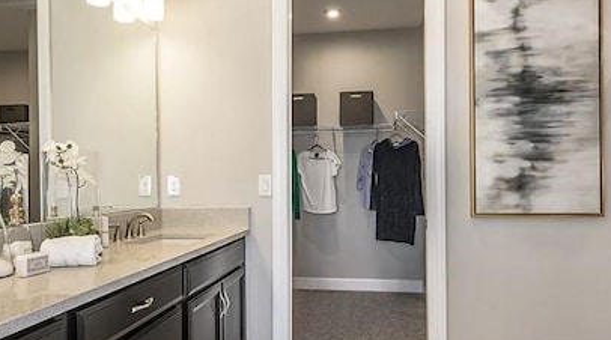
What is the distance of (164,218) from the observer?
278cm

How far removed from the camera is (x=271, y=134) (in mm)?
2682

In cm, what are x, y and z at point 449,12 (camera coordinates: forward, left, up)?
(251, -75, 82)

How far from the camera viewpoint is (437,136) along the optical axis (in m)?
2.52

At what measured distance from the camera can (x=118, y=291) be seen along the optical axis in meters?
1.45

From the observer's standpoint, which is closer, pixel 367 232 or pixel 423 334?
pixel 423 334

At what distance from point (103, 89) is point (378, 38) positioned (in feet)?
10.5

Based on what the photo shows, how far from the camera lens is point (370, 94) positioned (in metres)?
4.65

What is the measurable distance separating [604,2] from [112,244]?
2.67 meters

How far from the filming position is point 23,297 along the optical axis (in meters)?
1.22

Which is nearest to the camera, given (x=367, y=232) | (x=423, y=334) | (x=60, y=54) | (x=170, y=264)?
(x=170, y=264)

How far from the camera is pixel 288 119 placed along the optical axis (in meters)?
2.70

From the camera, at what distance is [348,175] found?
16.2 feet

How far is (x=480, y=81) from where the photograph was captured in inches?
97.0

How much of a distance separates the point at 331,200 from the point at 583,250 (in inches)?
105

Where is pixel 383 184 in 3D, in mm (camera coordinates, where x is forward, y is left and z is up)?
(4592, -742, -136)

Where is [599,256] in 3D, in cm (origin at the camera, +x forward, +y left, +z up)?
(242, -148, -43)

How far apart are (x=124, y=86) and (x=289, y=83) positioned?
35.0 inches

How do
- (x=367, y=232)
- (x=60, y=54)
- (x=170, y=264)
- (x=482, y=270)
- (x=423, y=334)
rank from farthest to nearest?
(x=367, y=232)
(x=423, y=334)
(x=482, y=270)
(x=60, y=54)
(x=170, y=264)

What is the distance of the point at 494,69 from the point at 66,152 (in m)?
2.05

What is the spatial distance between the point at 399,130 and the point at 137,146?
2824mm

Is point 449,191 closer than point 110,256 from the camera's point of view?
No

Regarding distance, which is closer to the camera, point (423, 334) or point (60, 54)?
point (60, 54)
